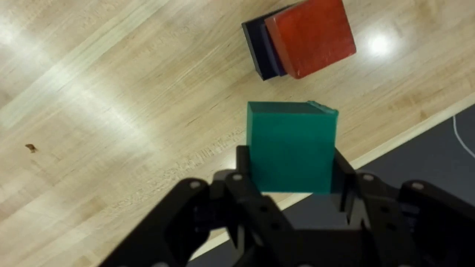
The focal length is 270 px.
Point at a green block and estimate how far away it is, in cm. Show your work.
Pixel: (291, 144)
Endpoints: (247, 145), (334, 148)
Size in the image = √((334 − 247)² + (148 − 145)²) = 87 px
True size ≈ 4.6 cm
Distance from the camera = focal length × true size / size in the image = 270 × 4.6 / 87 = 14.3 cm
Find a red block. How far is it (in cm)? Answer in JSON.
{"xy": [315, 37], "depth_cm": 20.1}
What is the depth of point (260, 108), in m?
0.161
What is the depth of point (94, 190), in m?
0.440
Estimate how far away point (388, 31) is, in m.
0.364
